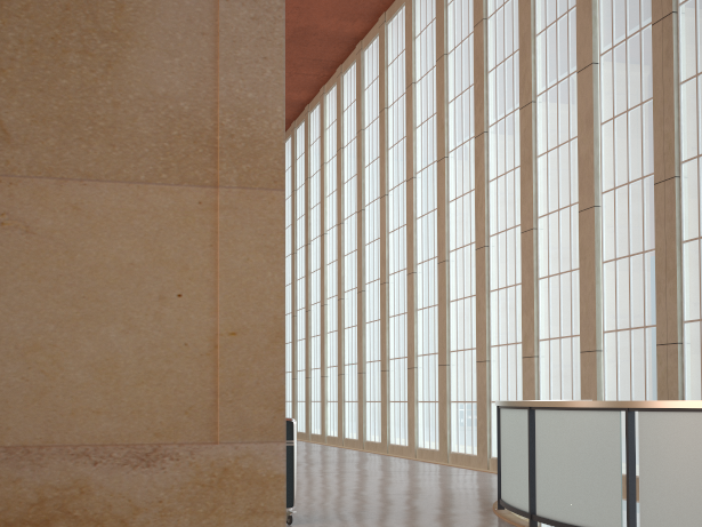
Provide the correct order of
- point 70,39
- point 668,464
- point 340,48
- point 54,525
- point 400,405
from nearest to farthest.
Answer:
point 54,525 < point 70,39 < point 668,464 < point 400,405 < point 340,48

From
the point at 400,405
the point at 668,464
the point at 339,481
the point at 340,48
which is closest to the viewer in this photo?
the point at 668,464

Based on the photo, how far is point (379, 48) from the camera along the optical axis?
4226 centimetres

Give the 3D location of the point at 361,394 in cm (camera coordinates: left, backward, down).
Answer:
(-44, -4310, 564)

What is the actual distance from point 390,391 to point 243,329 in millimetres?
31948

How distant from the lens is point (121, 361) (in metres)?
7.91

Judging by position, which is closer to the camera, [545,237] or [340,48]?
[545,237]

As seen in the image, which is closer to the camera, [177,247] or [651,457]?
[177,247]

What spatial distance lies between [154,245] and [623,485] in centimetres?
1741

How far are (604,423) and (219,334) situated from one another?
18.9ft

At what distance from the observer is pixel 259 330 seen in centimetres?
821

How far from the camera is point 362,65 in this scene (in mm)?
44826

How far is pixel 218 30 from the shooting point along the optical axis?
848 centimetres

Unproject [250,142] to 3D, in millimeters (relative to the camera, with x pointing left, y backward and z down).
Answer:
(819, -8404, -978)

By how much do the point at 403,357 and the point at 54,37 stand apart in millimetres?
30939

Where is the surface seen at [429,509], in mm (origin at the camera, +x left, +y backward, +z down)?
(-1288, -16197, 4004)

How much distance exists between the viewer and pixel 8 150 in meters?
7.90

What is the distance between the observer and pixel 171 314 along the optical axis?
8.07m

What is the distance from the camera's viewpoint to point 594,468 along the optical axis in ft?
39.6

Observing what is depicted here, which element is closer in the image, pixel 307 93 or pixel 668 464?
pixel 668 464

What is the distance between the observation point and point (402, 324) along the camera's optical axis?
38661 millimetres

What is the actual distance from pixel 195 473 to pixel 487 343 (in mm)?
23271

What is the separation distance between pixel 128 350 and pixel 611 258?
1797 cm
